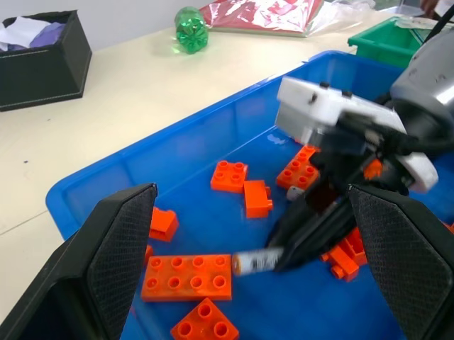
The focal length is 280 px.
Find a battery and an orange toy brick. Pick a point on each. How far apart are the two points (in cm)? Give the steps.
Battery: at (260, 260), depth ~ 18.5 cm
Orange toy brick: at (199, 276), depth ~ 18.6 cm
Offset across the image ~ 4.2 cm
Depth offset = 18.6 - 18.5 = 0.1 cm
Total distance = sqrt(offset across the image**2 + depth offset**2) = sqrt(4.2**2 + 0.1**2) = 4.2 cm
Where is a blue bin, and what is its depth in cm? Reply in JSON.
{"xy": [300, 304], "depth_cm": 18.0}
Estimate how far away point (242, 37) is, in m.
0.560
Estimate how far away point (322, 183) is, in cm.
17.8
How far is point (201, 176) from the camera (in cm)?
27.1
